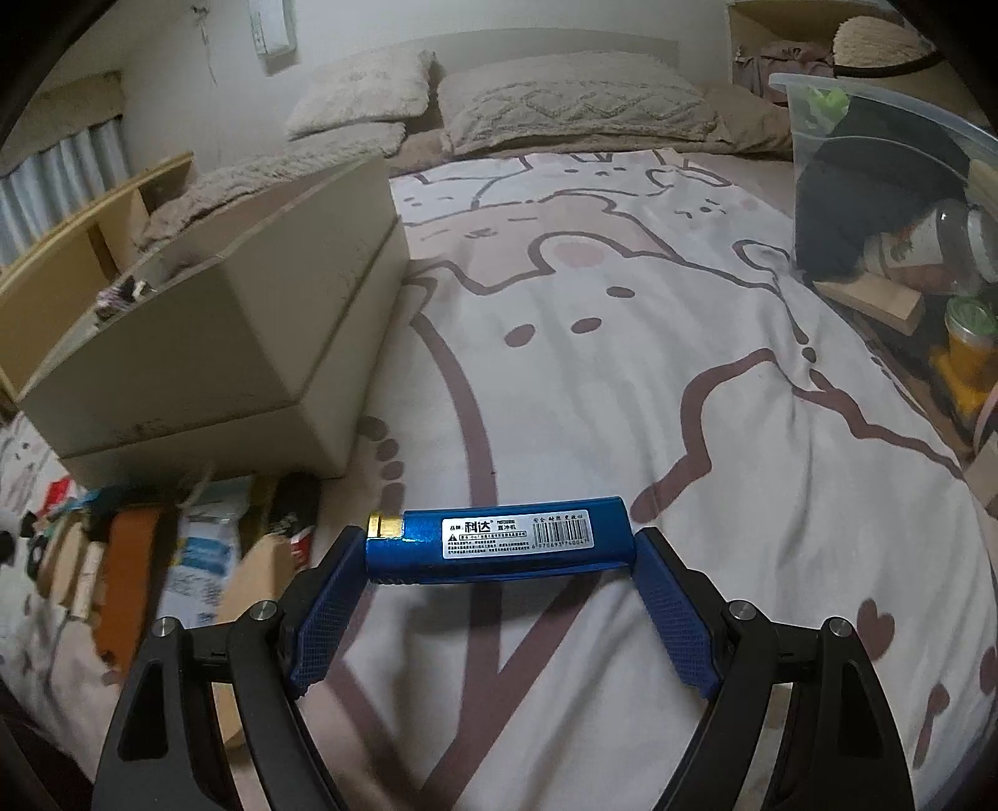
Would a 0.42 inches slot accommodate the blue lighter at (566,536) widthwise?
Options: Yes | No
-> No
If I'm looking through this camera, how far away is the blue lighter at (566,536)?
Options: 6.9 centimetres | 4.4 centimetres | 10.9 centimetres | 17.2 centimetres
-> 10.9 centimetres
